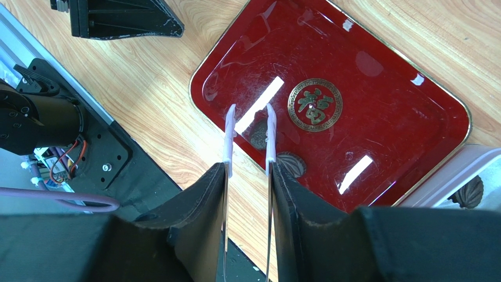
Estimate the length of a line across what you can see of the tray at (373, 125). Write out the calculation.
Actual size ≈ 24.5 cm
Opposite edges: (226, 31), (422, 180)
Size in pixels = √((422 - 226)² + (180 - 31)²) = 246 px
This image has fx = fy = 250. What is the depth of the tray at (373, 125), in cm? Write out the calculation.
Distance = focal length × actual size / size in pixels = 250 × 24.5 / 246 = 24.9 cm
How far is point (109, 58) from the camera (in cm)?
32.6
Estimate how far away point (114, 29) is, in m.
0.199
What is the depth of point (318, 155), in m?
0.265
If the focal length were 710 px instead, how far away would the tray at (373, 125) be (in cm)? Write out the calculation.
Distance = focal length × actual size / size in pixels = 710 × 24.5 / 246 = 70.7 cm
